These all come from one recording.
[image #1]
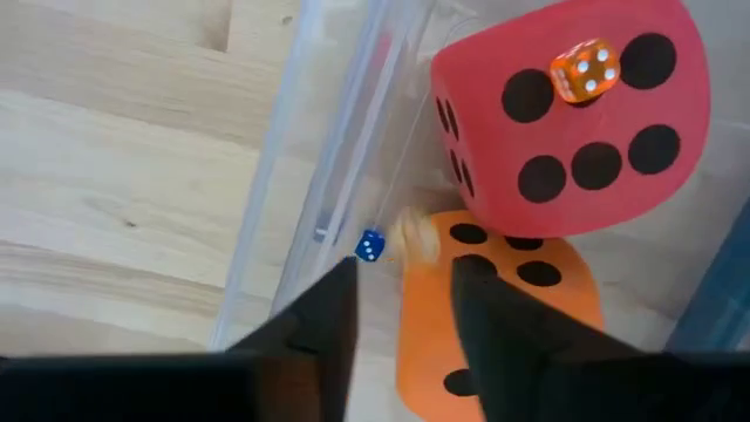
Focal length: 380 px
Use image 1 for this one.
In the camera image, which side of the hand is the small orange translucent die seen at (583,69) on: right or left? Right.
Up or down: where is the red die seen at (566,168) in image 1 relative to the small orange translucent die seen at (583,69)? Down.
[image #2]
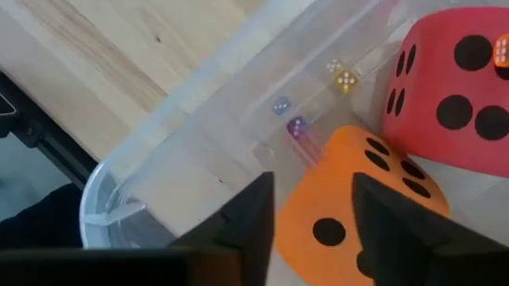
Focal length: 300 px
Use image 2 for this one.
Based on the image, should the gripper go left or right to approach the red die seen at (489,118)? Right.
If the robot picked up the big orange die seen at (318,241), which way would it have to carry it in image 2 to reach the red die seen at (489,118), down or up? Up.
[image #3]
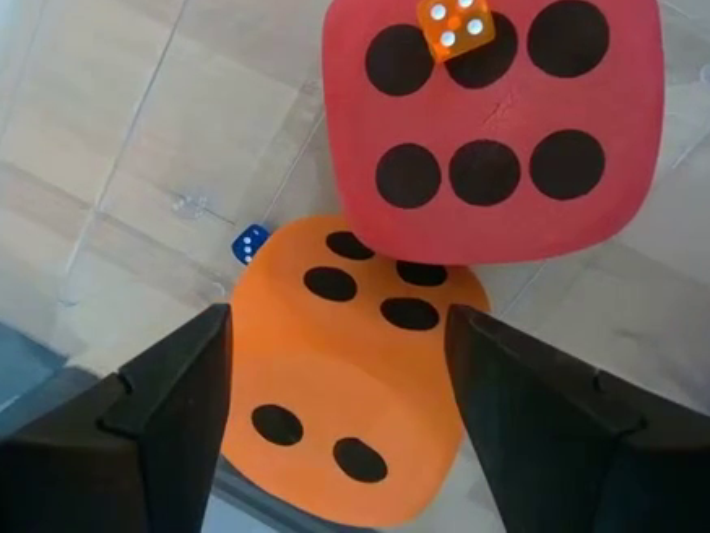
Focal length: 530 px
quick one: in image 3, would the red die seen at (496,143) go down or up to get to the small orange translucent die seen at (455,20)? Up.
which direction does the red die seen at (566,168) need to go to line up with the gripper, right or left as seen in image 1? Left.
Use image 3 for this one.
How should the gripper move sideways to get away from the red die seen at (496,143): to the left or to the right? Left.
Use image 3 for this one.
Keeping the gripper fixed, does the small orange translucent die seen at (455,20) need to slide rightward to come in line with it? No.
